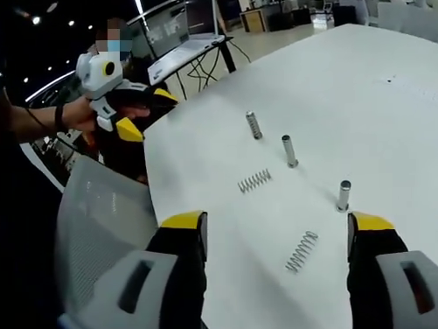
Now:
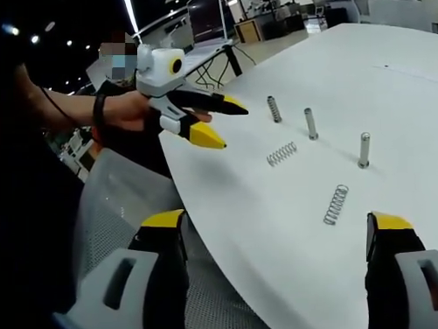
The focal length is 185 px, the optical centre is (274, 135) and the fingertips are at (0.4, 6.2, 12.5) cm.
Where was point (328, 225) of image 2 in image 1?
[290, 272]
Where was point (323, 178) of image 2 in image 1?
[294, 216]
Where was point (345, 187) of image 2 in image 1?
[315, 234]
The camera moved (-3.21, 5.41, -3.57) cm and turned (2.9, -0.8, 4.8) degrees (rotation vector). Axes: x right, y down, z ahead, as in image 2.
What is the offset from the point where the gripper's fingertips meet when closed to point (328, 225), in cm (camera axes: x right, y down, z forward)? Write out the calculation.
Match in image 1: (290, 272)
Lens distortion: too large to triangulate
Depth ~ 20.0 cm
Right of the camera ~ 6.6 cm
Down from the camera ~ 11.0 cm
Offset = (right, down, depth) - fingertips = (6.6, 11.0, 20.0) - (0.4, 6.2, 12.5) = (6.2, 4.8, 7.5) cm
Between the fingers? no
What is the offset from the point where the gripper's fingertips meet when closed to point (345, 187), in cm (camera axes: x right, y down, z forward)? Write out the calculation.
Match in image 1: (315, 234)
Lens distortion: too large to triangulate
Depth ~ 22.8 cm
Right of the camera ~ 9.6 cm
Down from the camera ~ 7.0 cm
Offset = (right, down, depth) - fingertips = (9.6, 7.0, 22.8) - (0.4, 6.2, 12.5) = (9.2, 0.8, 10.3) cm
Between the fingers? no
